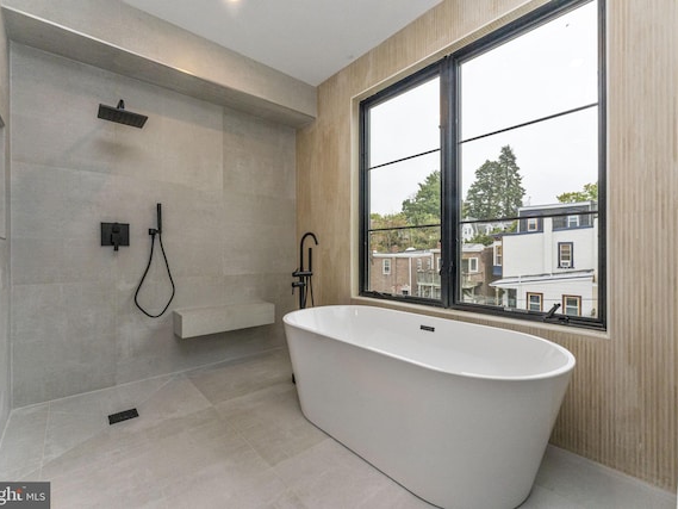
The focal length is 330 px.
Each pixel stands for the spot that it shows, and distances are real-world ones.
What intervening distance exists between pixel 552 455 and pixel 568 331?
67cm

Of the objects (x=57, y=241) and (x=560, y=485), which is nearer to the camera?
(x=560, y=485)

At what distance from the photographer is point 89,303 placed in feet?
8.45

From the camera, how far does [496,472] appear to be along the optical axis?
4.24 feet

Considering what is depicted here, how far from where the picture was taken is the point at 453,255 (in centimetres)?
238

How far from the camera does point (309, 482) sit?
1.54m

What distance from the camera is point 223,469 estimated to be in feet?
5.42

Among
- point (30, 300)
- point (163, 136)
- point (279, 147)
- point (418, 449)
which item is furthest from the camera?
point (279, 147)

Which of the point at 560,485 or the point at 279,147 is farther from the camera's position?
the point at 279,147

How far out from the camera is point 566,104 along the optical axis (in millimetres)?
1846

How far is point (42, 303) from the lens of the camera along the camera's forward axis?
239cm

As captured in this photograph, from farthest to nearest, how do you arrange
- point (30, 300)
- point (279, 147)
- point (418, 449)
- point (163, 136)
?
point (279, 147), point (163, 136), point (30, 300), point (418, 449)

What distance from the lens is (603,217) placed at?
167 centimetres

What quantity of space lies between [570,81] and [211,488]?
285cm

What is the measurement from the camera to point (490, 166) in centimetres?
220

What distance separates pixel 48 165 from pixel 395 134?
8.71 ft

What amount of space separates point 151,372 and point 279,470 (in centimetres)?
178

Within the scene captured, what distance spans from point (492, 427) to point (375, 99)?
2732 mm

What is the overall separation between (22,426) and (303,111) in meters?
3.24

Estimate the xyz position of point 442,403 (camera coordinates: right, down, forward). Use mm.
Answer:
(426, 609, 1320)

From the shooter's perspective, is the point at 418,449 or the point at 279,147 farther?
the point at 279,147

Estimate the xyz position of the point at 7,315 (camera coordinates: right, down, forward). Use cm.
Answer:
(-216, 40, 221)

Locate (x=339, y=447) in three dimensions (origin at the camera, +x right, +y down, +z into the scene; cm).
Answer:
(0, 108, 182)
